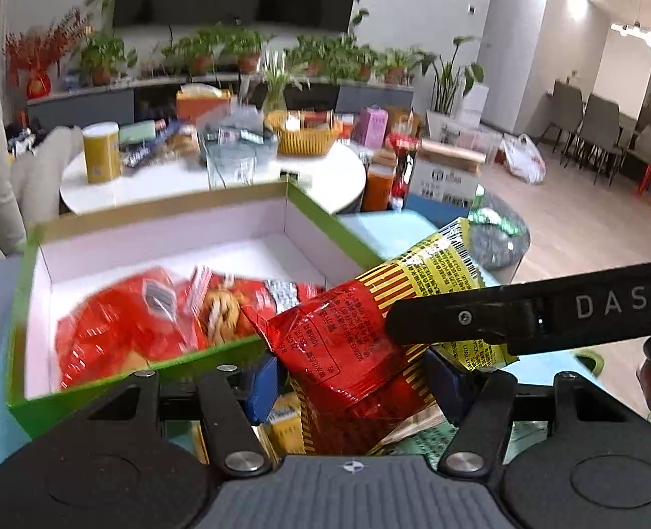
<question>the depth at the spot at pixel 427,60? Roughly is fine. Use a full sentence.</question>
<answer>Looking through the camera, the spot at pixel 427,60 is about 255 cm away.</answer>
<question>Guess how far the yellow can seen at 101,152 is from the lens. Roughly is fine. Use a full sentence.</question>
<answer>The z-distance from the camera to the yellow can seen at 101,152 is 67 cm.</answer>
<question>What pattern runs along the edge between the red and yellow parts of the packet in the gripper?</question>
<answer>Red and yellow stripes</answer>
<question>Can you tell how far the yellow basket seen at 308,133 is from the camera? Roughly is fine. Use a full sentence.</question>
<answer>From the viewpoint of this photo, the yellow basket seen at 308,133 is 89 cm away.</answer>
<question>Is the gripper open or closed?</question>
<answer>Partly open, holding a packet</answer>
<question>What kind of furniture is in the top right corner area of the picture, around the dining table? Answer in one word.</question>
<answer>Chairs</answer>
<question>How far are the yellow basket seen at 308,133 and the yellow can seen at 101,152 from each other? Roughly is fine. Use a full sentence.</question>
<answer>Between the yellow basket seen at 308,133 and the yellow can seen at 101,152, the distance is 49 cm.</answer>
